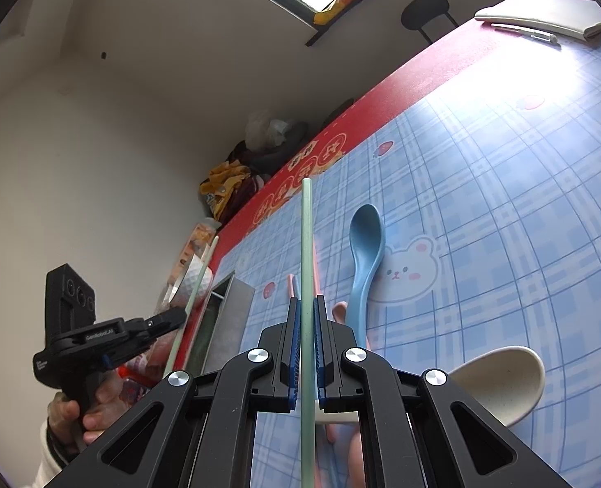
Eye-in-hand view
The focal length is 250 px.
Query: How far from the point at x=382, y=122 is the point at x=489, y=92, in centimeters? No need to be exact.
Result: 17
Query: At what distance from the camera does the point at x=489, y=92 appear, in centimeters? No need to be exact.
Result: 16
Query: How far from the camera would you say the point at x=382, y=122 is, in centimeters? No need to be exact.
Result: 31
